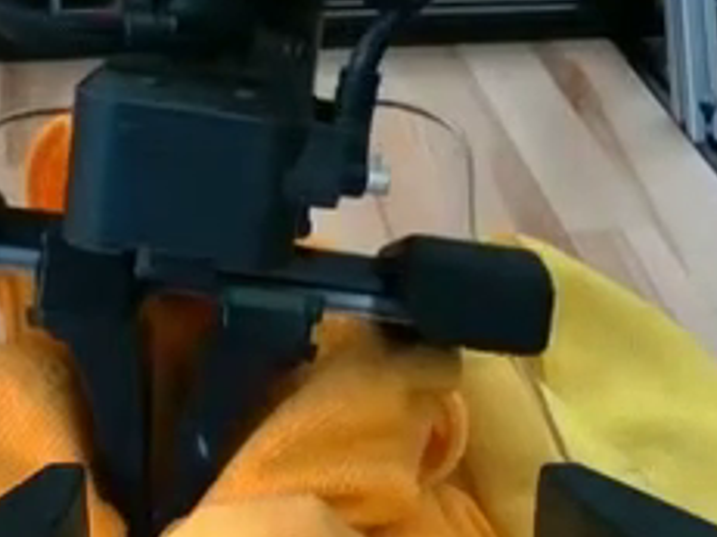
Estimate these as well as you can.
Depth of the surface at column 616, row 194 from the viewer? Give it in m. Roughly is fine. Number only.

0.52

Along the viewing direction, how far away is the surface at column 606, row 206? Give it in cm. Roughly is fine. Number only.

51

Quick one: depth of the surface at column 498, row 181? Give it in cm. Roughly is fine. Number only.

52

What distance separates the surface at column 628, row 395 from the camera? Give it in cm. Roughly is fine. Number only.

38

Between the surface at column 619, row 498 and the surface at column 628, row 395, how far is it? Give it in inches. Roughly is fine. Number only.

12

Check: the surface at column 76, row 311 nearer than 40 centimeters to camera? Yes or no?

yes

